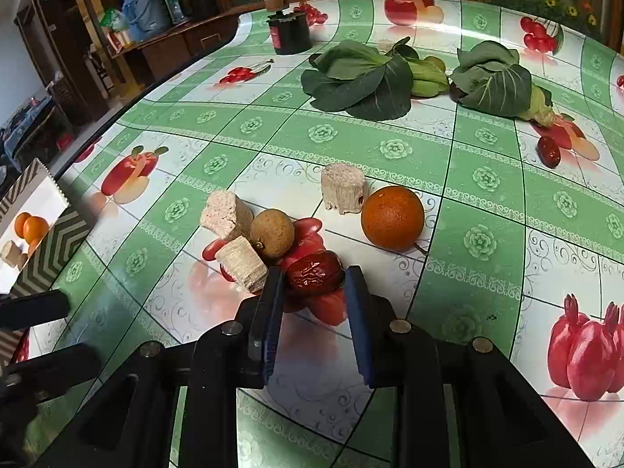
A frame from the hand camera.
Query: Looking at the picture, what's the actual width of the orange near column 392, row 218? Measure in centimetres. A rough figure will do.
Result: 3 cm
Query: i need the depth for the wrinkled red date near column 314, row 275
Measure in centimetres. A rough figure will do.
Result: 12 cm
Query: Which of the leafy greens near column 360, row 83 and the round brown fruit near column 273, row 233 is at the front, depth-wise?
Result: the round brown fruit
